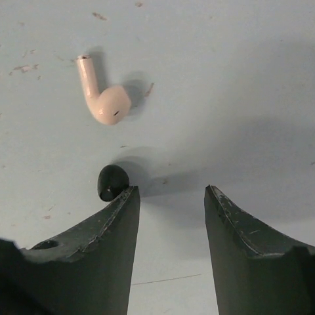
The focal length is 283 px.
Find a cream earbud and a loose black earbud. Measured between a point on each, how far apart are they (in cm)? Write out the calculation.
Cream earbud: at (105, 99), depth ≈ 11.9 cm
Loose black earbud: at (112, 182), depth ≈ 13.8 cm
Difference in the image plane ≈ 3.7 cm
Depth difference = 13.8 - 11.9 = 1.9 cm
Straight-line distance = √(difference in the image plane² + depth difference²) = √(3.7² + 1.9²) = 4.2 cm
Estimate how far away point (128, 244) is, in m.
0.110
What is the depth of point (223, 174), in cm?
15.9
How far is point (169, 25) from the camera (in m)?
0.124
